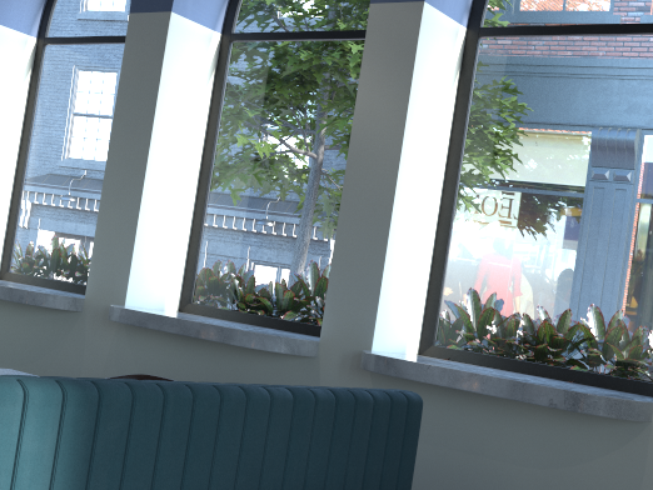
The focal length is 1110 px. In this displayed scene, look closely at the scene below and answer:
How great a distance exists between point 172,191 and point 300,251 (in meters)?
0.85

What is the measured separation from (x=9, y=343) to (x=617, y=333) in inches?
139

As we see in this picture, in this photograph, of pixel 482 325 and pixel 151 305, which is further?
pixel 151 305

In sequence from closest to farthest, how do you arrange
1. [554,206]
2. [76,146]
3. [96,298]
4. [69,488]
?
[69,488] < [554,206] < [96,298] < [76,146]

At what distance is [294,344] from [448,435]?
33.1 inches

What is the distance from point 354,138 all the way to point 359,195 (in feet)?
0.95

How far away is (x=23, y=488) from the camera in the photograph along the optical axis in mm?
2197

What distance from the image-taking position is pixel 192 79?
642 cm

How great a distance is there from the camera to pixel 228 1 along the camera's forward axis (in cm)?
660

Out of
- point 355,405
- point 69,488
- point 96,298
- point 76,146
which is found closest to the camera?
point 69,488

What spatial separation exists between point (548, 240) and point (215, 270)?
199 cm

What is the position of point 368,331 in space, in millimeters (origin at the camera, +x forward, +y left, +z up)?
(5300, -194, -412)

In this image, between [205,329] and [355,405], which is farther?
[205,329]

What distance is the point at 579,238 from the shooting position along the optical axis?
535cm

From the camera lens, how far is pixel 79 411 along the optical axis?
231cm

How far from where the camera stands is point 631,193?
525 cm

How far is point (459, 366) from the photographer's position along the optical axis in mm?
5035

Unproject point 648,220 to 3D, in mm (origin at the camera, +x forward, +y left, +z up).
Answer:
(5193, -1444, 110)

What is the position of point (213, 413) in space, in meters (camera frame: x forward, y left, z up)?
(2.71, 0.28, -0.41)

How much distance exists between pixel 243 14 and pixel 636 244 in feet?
8.85

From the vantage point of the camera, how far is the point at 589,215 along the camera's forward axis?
533 cm

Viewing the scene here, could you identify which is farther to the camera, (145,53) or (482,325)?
(145,53)

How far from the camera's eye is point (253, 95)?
646cm
